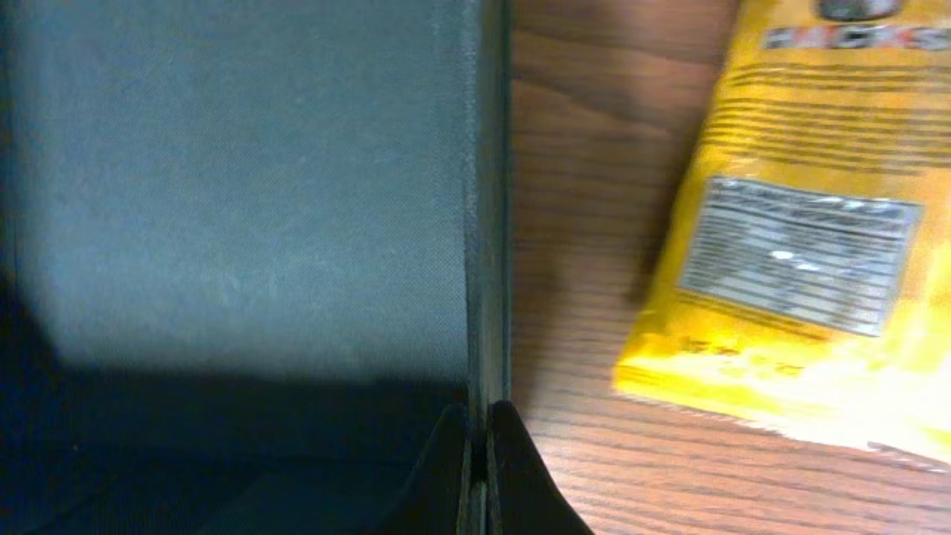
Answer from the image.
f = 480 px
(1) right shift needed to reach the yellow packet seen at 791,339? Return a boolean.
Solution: true
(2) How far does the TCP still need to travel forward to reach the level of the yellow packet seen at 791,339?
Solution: roughly 0.024 m
